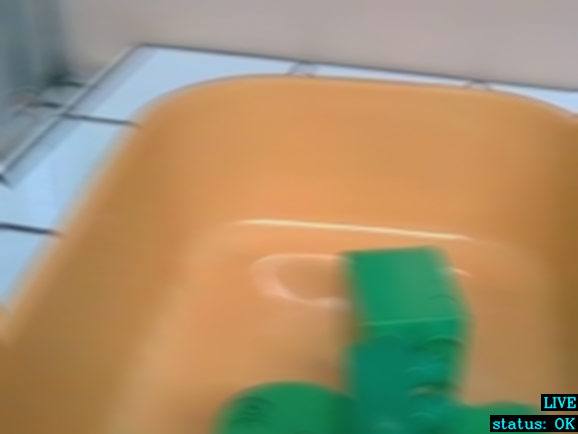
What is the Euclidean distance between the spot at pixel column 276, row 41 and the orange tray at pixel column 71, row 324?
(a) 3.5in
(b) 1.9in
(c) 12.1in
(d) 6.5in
(c) 12.1in
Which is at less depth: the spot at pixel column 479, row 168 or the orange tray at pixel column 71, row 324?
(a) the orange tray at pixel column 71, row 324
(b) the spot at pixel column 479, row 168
(a) the orange tray at pixel column 71, row 324
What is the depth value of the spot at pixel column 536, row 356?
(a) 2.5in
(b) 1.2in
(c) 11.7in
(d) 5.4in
(c) 11.7in
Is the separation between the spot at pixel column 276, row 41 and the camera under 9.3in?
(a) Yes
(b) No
(b) No
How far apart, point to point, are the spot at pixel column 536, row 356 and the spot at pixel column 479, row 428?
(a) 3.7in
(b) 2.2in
(b) 2.2in
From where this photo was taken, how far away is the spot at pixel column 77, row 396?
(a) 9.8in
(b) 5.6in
(a) 9.8in
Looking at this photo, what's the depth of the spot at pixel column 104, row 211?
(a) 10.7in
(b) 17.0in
(a) 10.7in
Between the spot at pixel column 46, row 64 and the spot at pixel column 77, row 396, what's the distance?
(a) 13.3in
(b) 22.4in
(a) 13.3in
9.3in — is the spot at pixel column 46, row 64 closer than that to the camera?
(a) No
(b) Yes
(a) No
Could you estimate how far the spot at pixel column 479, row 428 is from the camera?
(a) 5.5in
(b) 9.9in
(b) 9.9in
